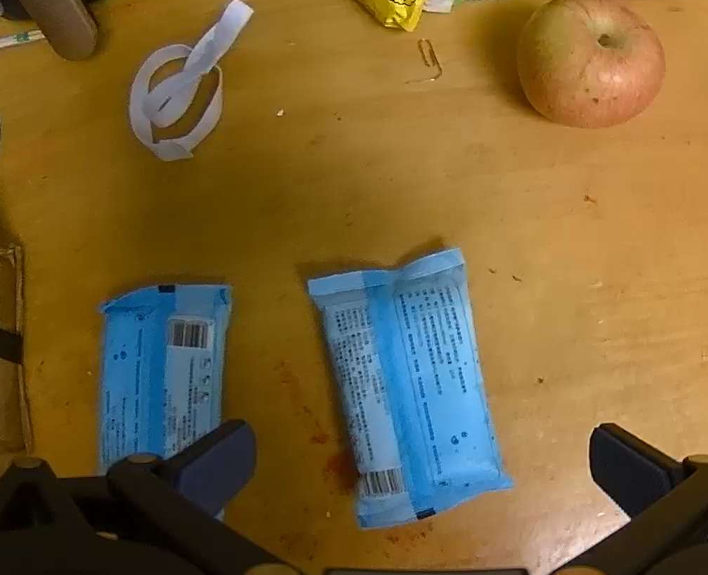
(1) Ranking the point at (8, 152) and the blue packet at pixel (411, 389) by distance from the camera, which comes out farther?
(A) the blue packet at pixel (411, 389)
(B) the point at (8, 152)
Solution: (B)
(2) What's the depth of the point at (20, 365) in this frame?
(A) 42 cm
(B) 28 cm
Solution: (B)
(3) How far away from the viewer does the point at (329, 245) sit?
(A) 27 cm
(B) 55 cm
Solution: (A)
